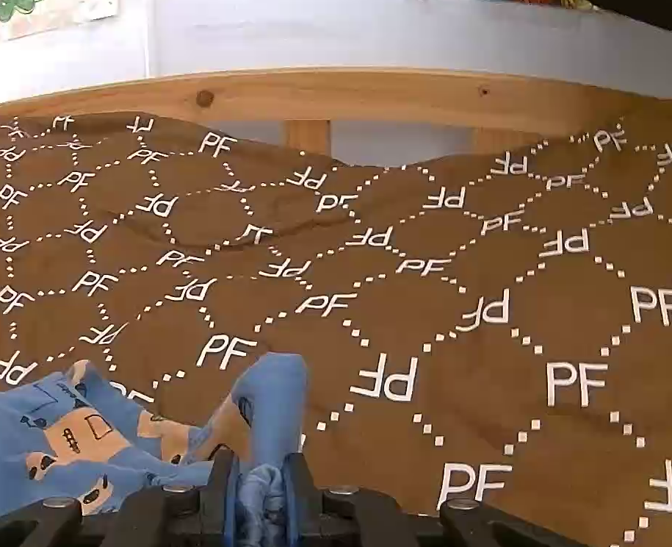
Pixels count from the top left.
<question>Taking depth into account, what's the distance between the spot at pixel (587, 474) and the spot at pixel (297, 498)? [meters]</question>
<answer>Estimated: 0.180 meters.</answer>
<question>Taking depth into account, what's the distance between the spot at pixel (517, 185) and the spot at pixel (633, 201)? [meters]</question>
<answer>Estimated: 0.107 meters.</answer>
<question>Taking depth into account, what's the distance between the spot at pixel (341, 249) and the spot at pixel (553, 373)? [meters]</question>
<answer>Estimated: 0.208 meters.</answer>
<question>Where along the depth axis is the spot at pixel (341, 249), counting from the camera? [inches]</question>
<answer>Depth: 16.7 inches.</answer>
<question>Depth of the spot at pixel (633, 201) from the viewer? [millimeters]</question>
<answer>I'd estimate 355 millimeters.</answer>
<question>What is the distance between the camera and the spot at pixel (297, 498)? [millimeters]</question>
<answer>Estimated at 96 millimeters.</answer>
